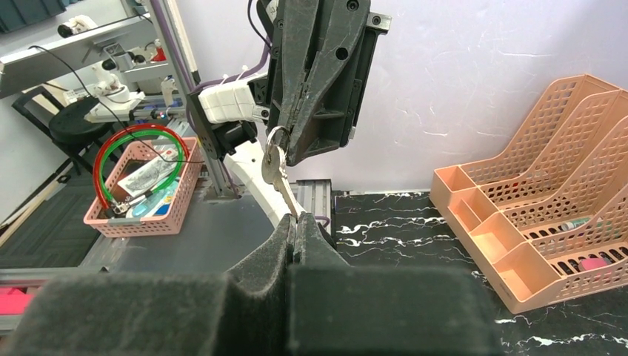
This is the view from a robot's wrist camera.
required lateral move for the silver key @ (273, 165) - Left
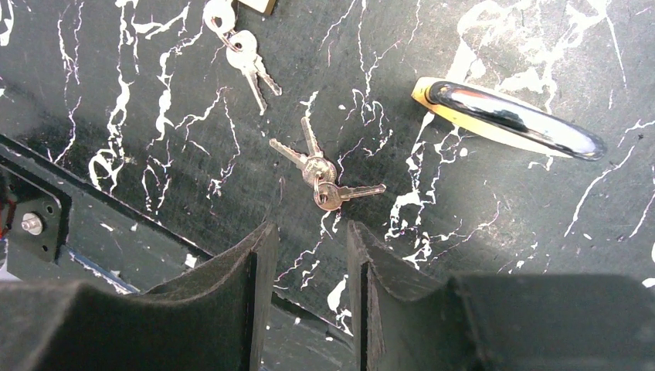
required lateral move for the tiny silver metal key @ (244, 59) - Left
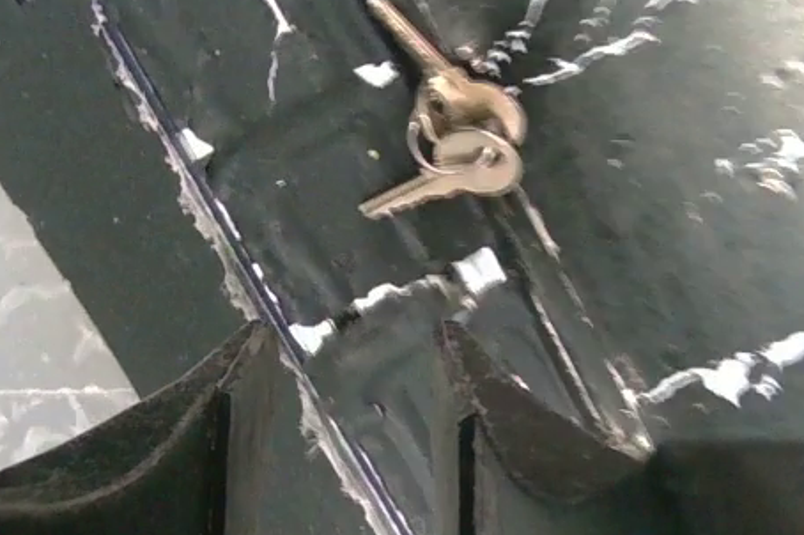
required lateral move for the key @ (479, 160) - Right
